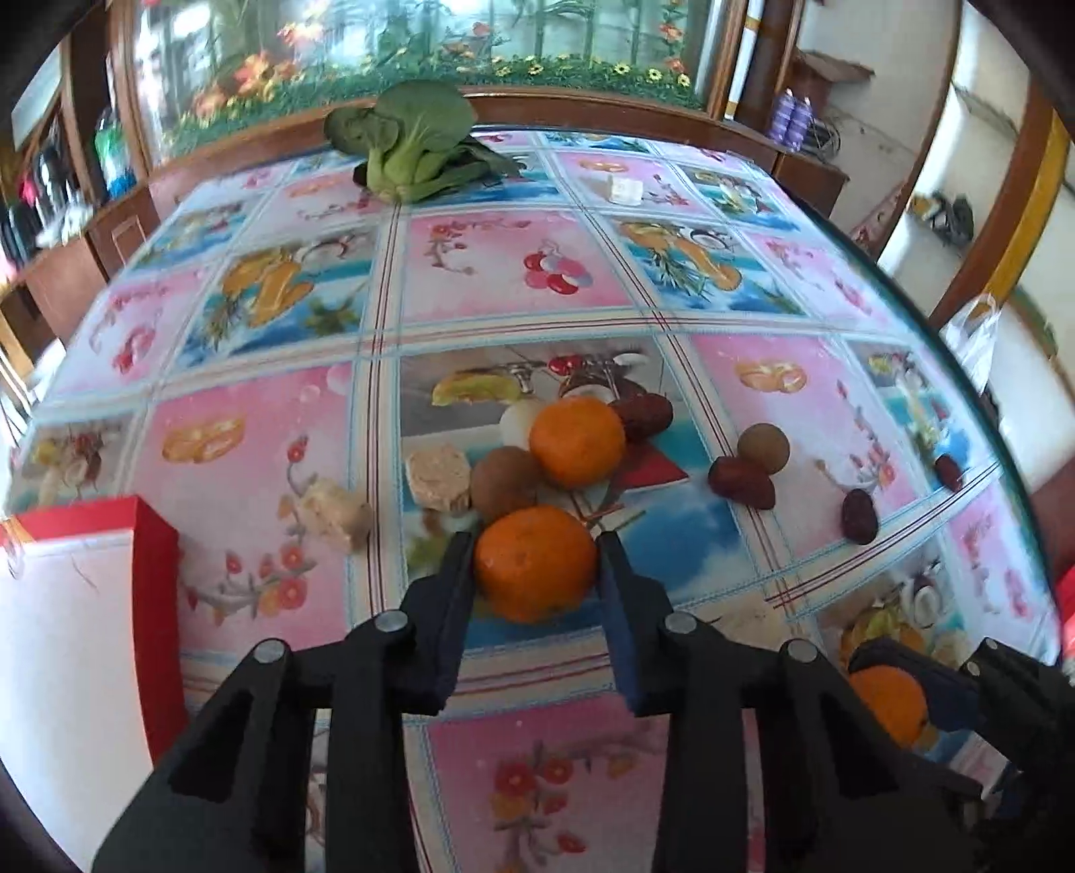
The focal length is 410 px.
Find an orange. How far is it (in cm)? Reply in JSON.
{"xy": [535, 559], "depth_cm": 10.1}
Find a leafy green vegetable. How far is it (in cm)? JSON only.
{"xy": [416, 144], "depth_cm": 23.6}
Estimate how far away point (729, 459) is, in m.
0.15
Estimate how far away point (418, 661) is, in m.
0.07
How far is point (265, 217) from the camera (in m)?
0.27
